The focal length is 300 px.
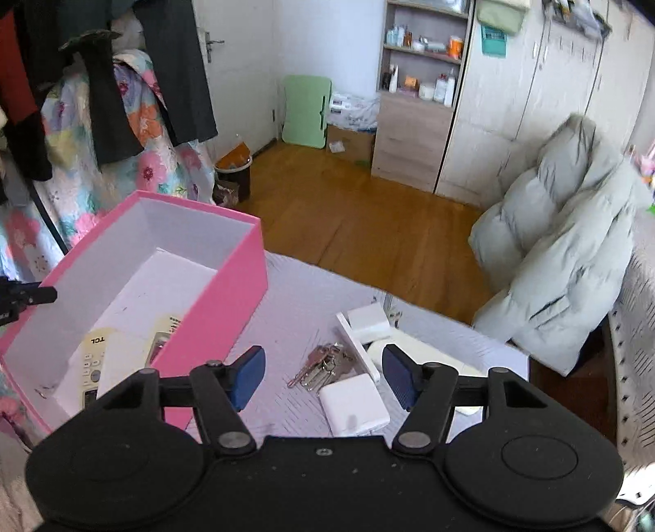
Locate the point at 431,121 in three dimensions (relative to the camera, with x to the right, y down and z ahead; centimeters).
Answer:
(65.2, -97.8, 156.3)

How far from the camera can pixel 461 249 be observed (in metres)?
1.561

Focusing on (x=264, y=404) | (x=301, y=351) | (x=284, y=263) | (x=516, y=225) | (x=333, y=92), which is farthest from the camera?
(x=333, y=92)

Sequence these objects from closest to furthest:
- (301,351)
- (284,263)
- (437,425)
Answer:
(437,425) < (301,351) < (284,263)

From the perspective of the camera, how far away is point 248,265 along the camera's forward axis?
11.87 inches

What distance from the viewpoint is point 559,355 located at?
0.711 meters

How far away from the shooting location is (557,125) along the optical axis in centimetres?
117.7

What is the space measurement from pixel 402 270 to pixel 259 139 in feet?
5.042

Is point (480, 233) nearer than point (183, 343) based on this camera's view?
No

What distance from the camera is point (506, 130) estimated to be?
1.372 meters

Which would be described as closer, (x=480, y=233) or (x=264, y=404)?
(x=264, y=404)

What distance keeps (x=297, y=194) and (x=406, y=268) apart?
82.6cm

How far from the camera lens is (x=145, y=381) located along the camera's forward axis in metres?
0.078

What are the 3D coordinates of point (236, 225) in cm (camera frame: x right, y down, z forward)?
(-9.5, -6.4, 32.2)

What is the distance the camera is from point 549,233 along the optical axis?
60.1 cm

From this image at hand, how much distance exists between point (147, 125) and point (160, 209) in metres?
0.795

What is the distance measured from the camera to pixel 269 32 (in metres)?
1.599

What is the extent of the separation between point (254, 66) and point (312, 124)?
0.680m

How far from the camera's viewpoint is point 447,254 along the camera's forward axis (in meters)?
1.524

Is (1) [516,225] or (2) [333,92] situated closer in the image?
(1) [516,225]

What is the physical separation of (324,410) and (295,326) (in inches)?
4.34

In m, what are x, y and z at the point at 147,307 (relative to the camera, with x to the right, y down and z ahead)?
(-0.232, 0.030, 0.355)

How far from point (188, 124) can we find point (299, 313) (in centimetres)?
80.6
